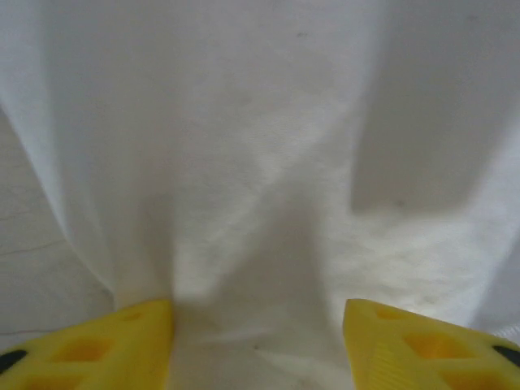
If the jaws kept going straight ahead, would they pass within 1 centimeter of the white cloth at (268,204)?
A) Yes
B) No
B)
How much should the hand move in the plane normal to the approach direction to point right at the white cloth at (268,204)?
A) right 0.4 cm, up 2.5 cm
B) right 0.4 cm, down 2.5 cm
A)
